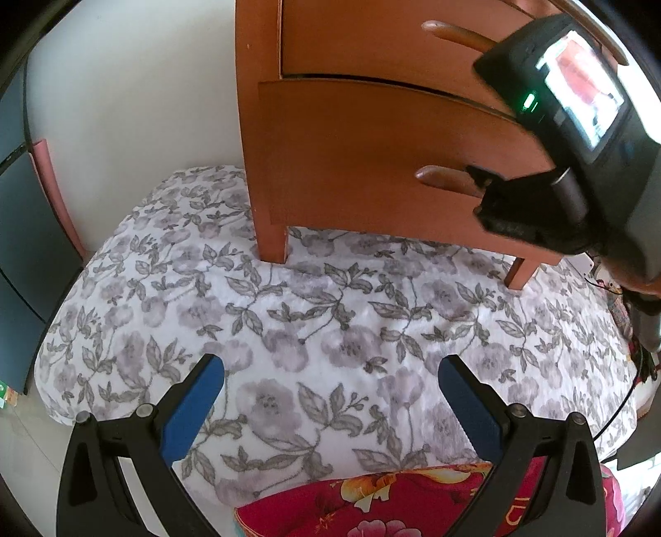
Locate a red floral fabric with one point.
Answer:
(372,508)

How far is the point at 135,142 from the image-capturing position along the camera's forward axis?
56.0 cm

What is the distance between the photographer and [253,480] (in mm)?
192

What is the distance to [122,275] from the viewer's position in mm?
354

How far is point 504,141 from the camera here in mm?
196

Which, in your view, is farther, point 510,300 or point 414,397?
point 510,300

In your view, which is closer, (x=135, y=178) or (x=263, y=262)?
(x=263, y=262)

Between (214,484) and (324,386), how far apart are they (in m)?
0.172

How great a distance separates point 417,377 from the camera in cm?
27.5

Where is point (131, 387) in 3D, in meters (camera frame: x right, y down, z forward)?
(-0.257, 0.135, 0.236)

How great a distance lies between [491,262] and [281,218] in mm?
384

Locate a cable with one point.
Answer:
(606, 427)

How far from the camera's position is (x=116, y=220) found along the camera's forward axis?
0.819m

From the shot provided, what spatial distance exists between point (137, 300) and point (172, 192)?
357mm

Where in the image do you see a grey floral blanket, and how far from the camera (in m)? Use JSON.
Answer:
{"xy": [289, 314], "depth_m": 0.327}

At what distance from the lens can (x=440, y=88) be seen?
18.3cm

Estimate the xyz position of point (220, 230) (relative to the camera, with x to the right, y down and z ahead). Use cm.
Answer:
(-20.1, -9.9, 43.2)

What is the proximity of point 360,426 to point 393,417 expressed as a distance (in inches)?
1.47

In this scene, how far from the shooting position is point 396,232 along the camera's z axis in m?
0.316

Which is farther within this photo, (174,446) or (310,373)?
(310,373)
